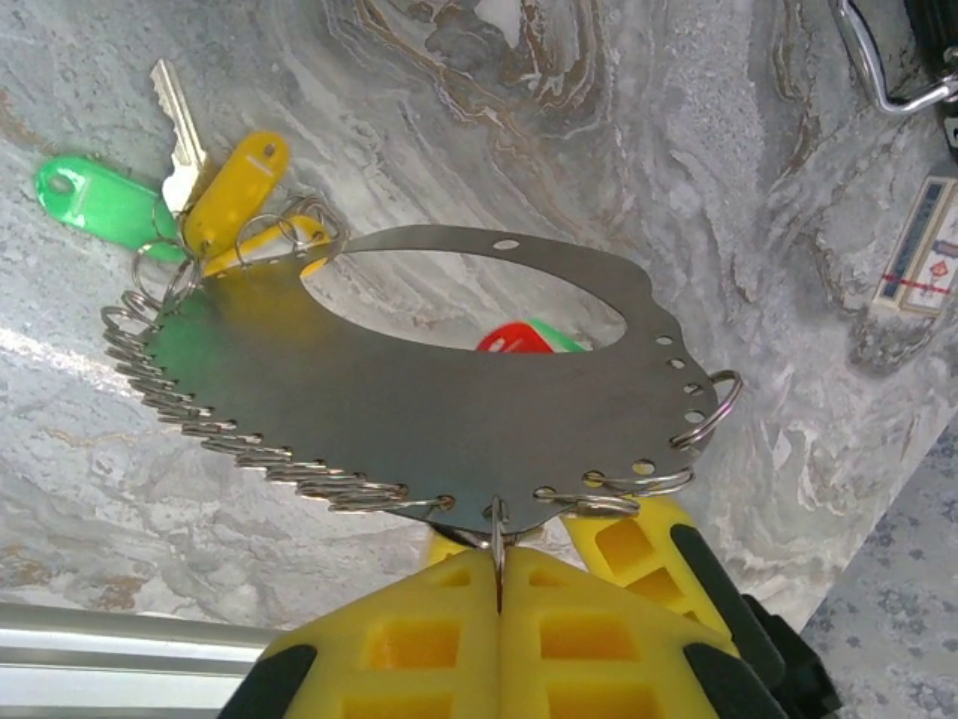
[request] Should someone behind the camera, looking the same way, grab the yellow tag at column 255, row 168 with their right or left hand if they want to reach across their body?
[reply] right
[request] In a horizontally flipped print of this photo, which half, right or left, should you tell a friend to check for the silver key at column 181, row 186?
[reply] right
